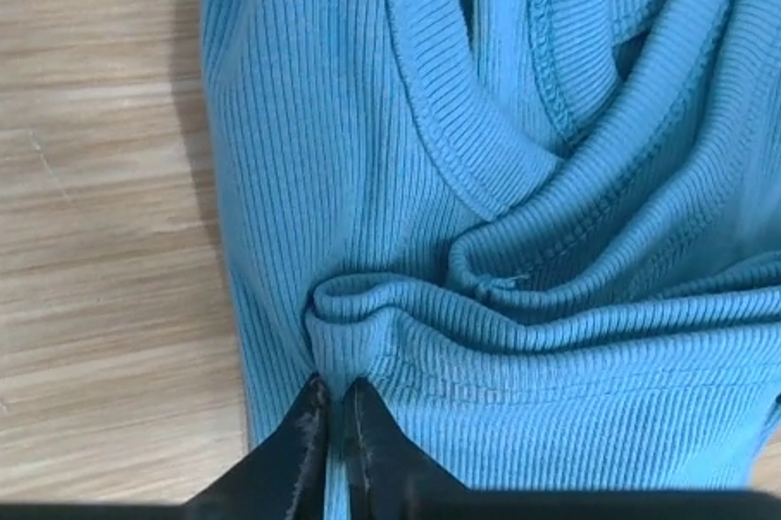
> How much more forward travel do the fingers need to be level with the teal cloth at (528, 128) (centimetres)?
Roughly 3.8 cm ahead of the tips.
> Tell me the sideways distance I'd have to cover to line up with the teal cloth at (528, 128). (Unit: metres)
Roughly 0.040 m right for the teal cloth at (528, 128).
